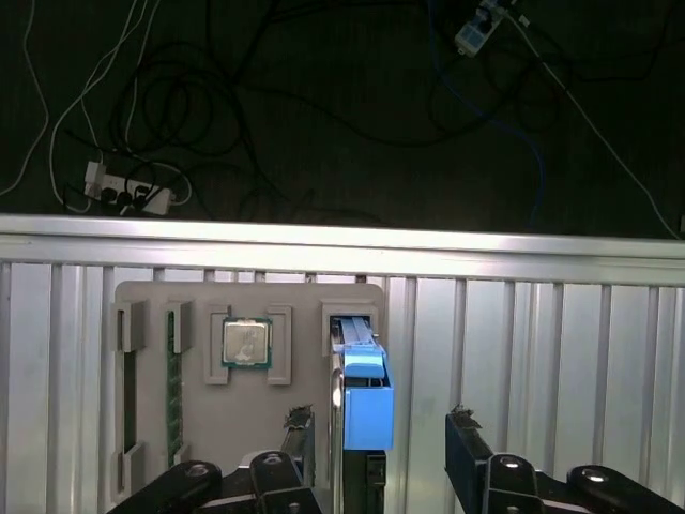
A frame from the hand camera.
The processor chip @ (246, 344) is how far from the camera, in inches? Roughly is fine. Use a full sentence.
Seen from the camera, the processor chip @ (246, 344) lies at a depth of 12 inches.

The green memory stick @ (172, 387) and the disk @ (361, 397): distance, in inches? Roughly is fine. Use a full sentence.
A straight line from the green memory stick @ (172, 387) to the disk @ (361, 397) would be 7 inches long.

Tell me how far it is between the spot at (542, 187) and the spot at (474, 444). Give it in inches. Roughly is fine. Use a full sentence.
Taking depth into account, the spot at (542, 187) and the spot at (474, 444) are 47 inches apart.

